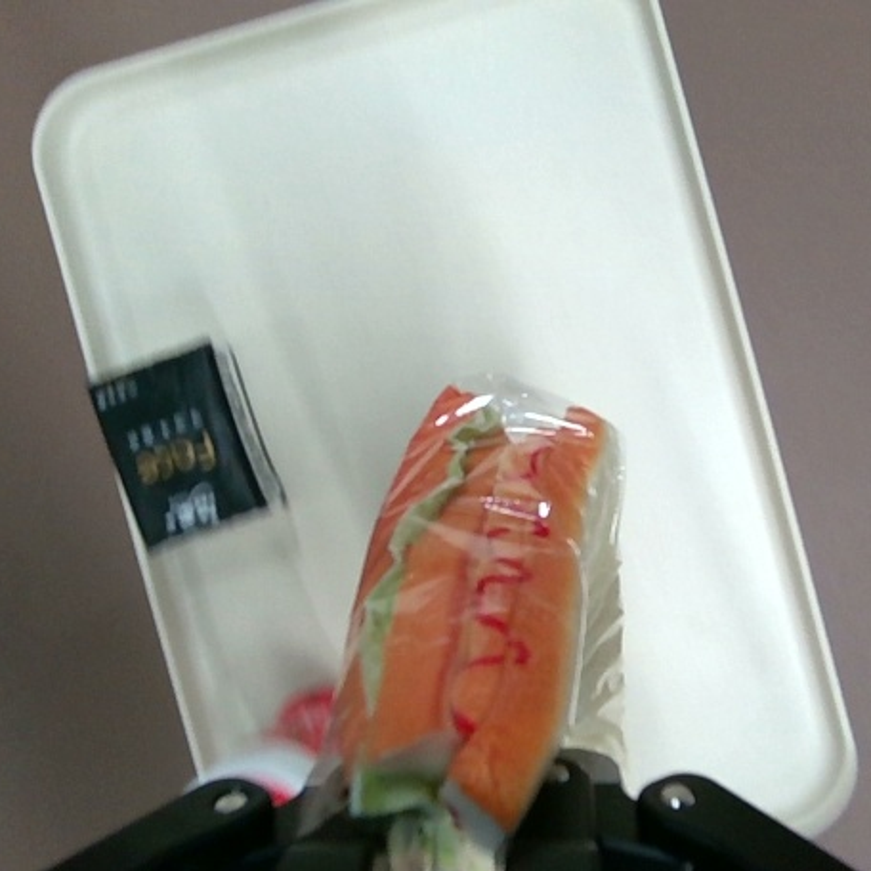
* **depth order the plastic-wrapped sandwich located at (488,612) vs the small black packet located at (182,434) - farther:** the small black packet
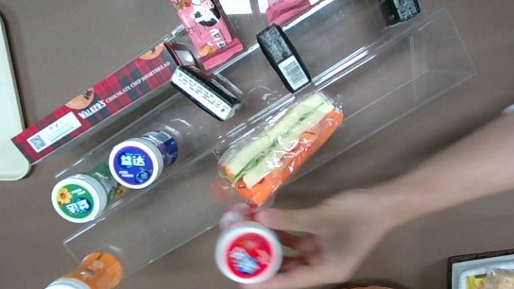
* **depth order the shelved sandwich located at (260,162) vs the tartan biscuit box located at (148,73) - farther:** the tartan biscuit box
